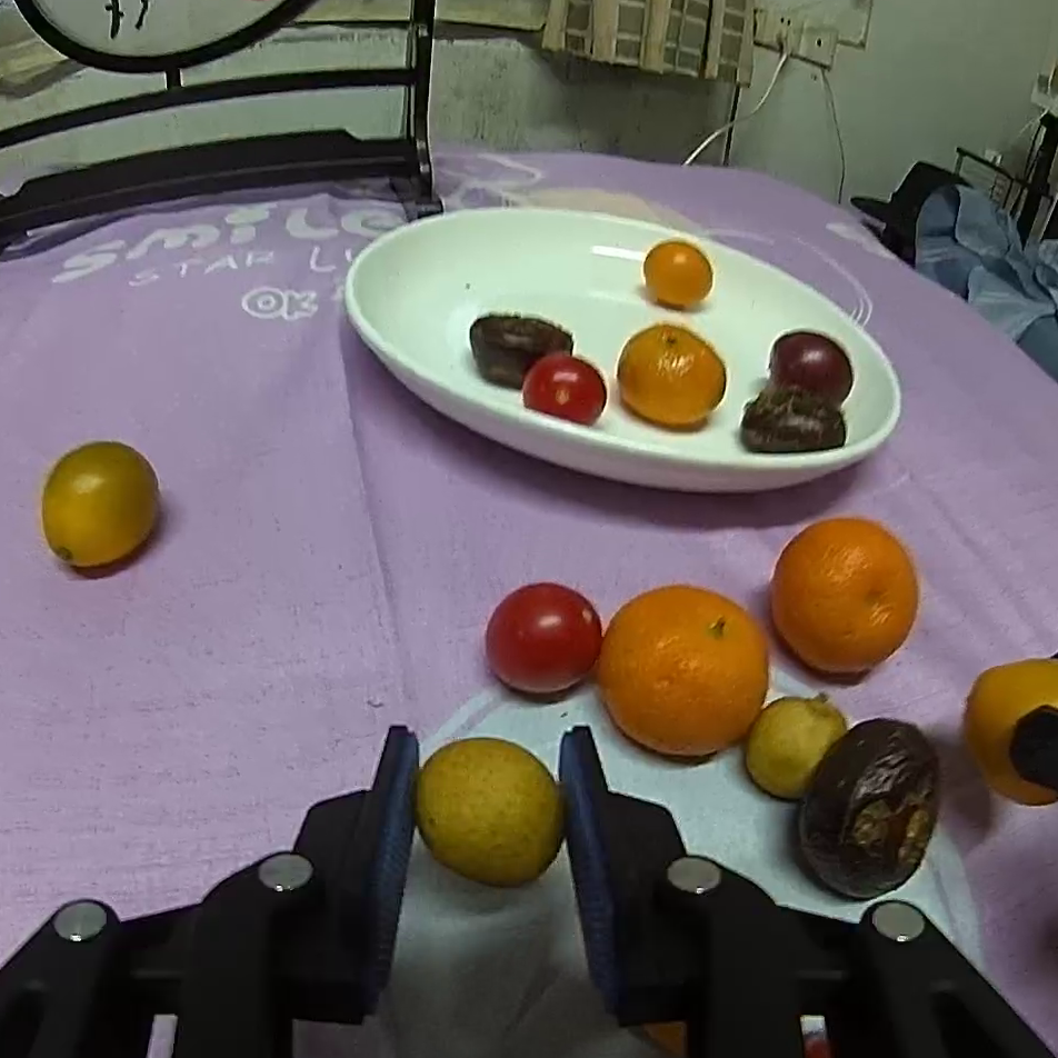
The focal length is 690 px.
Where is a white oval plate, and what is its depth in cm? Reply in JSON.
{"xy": [419, 333], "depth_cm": 29.2}
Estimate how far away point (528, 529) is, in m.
0.219
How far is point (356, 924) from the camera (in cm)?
7.3
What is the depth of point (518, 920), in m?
0.136
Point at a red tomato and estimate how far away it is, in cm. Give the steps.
Location: (542, 637)
Edges: (483, 639), (602, 639)
Size in the image = 602 − 483 = 119 px
Actual size ≈ 2.9 cm
Distance = focal length × actual size / size in the image = 690 × 2.9 / 119 = 16.8 cm
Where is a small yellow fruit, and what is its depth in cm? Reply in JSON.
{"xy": [486, 809], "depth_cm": 10.5}
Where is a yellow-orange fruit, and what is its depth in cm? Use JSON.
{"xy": [100, 501], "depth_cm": 17.9}
